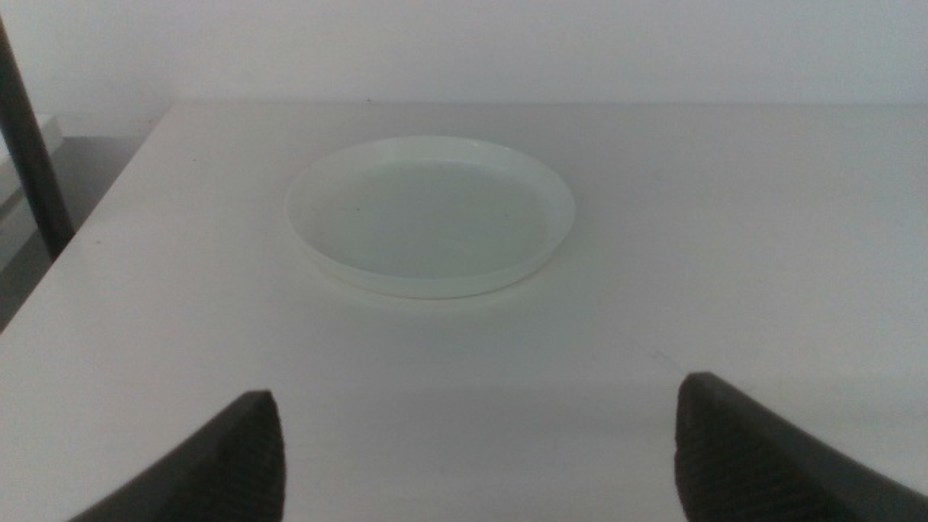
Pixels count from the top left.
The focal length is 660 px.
If this photo were flipped horizontally, would the dark post at pixel (18, 118) appear on the left or right side of the gripper? Answer: Right
Swinging the camera left or right: which one points it more at the dark post at pixel (18, 118)? Answer: Left
